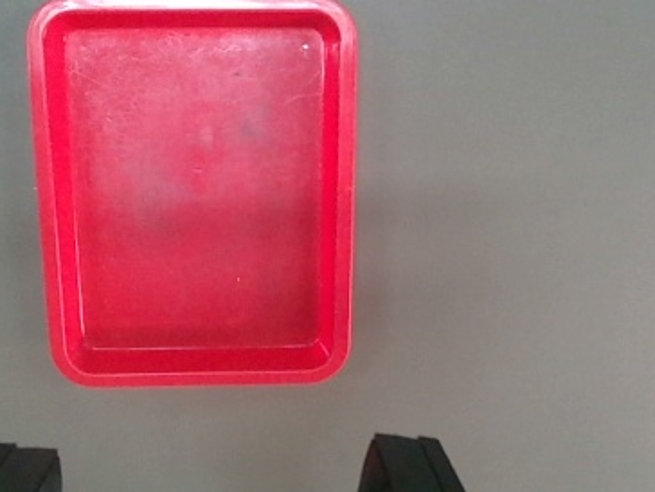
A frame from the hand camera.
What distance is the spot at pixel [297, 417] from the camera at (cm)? 66.8
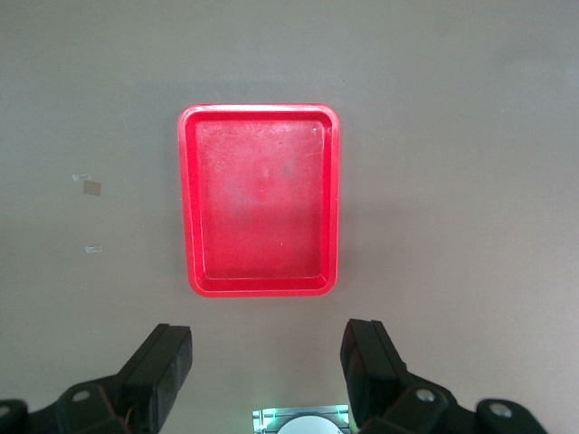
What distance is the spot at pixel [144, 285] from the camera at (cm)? 64.9
